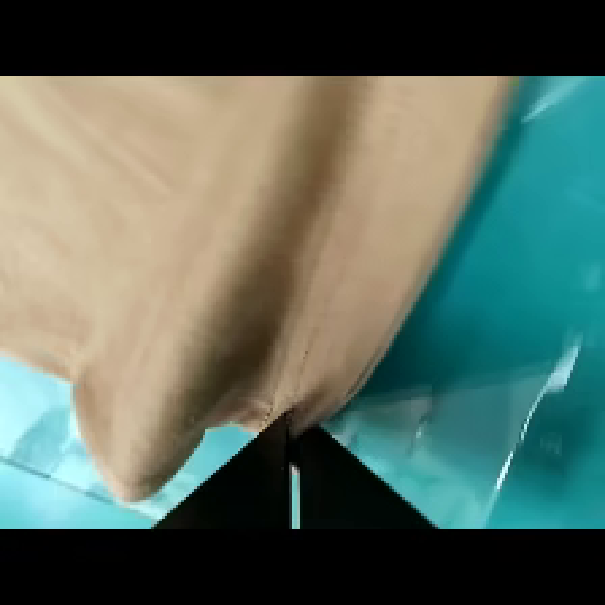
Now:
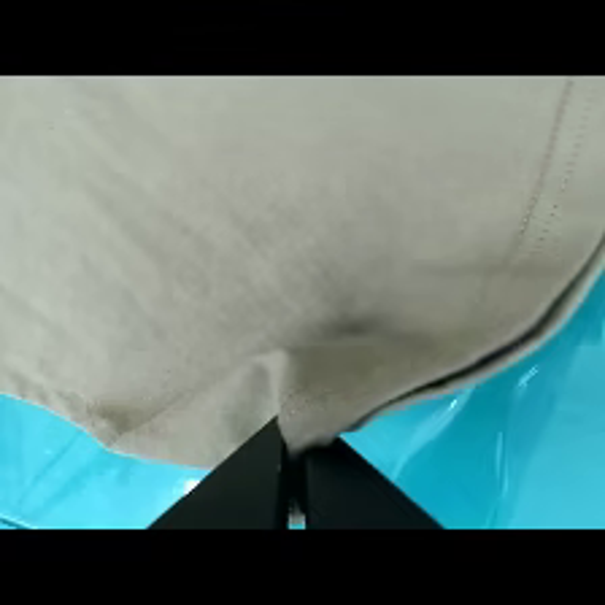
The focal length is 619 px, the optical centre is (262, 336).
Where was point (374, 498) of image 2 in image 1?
on the gripper
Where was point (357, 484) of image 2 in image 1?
on the gripper
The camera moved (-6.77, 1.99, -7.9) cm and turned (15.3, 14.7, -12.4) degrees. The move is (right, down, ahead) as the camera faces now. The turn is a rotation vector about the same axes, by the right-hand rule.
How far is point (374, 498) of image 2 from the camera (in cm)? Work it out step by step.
Match in image 1: it moves with the camera, so can't triangulate
Depth: about 11.4 cm
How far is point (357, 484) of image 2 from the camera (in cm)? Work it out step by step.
Match in image 1: it moves with the camera, so can't triangulate
Depth: about 11.9 cm
